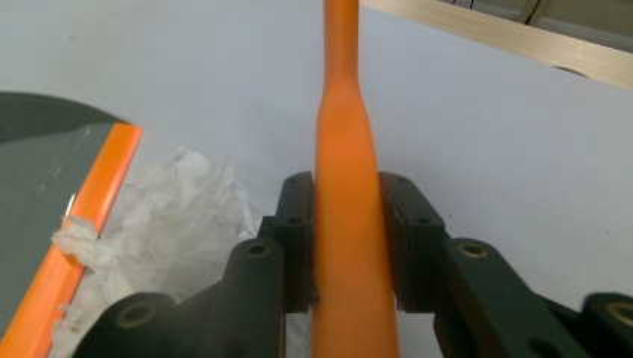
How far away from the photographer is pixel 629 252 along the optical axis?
16.4 centimetres

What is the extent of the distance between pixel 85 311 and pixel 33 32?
301 mm

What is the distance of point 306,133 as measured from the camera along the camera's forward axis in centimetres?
21.6

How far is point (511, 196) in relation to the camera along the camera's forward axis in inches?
7.29

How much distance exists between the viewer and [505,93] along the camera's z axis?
0.240m

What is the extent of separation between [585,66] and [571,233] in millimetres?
213

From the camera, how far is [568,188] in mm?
187

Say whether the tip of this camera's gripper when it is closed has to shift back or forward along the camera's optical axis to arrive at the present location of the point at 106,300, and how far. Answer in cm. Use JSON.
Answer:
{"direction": "forward", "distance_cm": 2.6}

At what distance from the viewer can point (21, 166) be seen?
0.202 meters

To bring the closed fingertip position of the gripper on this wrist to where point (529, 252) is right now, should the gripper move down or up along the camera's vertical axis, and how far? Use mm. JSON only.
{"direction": "down", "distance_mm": 29}

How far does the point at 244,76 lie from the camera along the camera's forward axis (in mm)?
255

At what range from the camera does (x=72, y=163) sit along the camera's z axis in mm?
203

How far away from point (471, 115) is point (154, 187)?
0.211 metres

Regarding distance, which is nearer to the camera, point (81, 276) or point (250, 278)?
point (250, 278)

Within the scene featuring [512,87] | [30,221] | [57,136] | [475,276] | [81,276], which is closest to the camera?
[475,276]

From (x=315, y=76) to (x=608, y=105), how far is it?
21.3 cm

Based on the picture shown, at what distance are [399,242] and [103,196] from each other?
0.178 metres

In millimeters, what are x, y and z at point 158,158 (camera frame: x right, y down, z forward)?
(-99, -13, 204)

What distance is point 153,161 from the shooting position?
20.2cm

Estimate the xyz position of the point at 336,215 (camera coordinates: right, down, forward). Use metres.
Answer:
(0.006, 0.010, 0.093)

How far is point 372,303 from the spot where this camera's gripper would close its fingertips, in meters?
0.042

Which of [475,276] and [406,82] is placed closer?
[475,276]

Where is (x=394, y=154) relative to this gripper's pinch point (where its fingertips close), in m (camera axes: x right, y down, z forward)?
(0.041, -0.024, 0.093)

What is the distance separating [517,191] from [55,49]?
1.236 feet

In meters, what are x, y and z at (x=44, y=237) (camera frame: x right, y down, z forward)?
(-0.145, 0.031, 0.172)

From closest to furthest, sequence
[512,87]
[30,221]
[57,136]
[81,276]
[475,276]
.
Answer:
[475,276], [81,276], [30,221], [57,136], [512,87]

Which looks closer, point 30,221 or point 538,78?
point 30,221
